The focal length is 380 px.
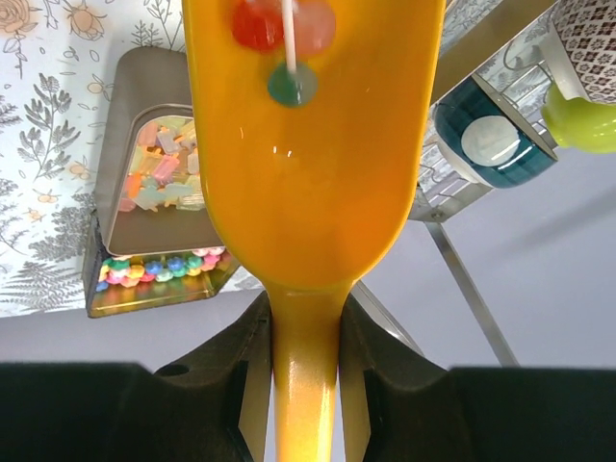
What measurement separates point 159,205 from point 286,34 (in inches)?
12.72

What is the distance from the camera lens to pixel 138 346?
61.8 centimetres

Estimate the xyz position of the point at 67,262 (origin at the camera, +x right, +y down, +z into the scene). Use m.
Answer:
(-0.280, 0.031, 0.436)

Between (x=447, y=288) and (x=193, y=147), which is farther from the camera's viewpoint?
(x=447, y=288)

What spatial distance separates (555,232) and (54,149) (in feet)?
2.09

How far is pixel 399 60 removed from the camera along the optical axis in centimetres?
10.1

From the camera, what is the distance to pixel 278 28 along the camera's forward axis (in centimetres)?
9.8

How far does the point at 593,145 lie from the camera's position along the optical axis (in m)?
0.38

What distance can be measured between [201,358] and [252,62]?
0.08m

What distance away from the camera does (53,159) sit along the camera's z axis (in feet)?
0.97

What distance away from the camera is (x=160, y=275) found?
1.701ft

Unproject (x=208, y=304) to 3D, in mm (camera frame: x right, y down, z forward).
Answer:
(-195, 135, 737)

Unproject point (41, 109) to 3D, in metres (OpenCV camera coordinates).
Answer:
(-0.182, -0.086, 0.255)

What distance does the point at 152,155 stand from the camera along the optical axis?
0.32 m

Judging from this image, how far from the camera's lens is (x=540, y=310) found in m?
0.58

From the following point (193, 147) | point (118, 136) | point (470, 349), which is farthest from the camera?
point (470, 349)

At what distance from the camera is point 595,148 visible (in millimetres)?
377

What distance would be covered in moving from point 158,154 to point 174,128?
0.03 meters

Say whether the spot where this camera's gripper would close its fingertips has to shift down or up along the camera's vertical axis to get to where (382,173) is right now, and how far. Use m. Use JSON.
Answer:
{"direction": "up", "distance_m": 0.037}

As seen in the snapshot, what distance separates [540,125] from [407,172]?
0.56 metres

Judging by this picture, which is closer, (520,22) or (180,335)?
(520,22)

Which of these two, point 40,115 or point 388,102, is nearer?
point 388,102

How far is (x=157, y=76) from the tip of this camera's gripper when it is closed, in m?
0.17

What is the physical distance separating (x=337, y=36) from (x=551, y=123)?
39.4 centimetres

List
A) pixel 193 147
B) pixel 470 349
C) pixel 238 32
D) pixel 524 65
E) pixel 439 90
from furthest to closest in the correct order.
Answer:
pixel 470 349
pixel 524 65
pixel 193 147
pixel 439 90
pixel 238 32

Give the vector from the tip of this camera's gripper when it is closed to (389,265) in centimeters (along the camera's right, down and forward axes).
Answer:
(16.8, 4.2, 62.8)

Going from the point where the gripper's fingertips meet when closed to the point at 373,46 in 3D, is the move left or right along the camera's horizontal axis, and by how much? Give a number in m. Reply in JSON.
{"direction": "right", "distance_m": 0.019}
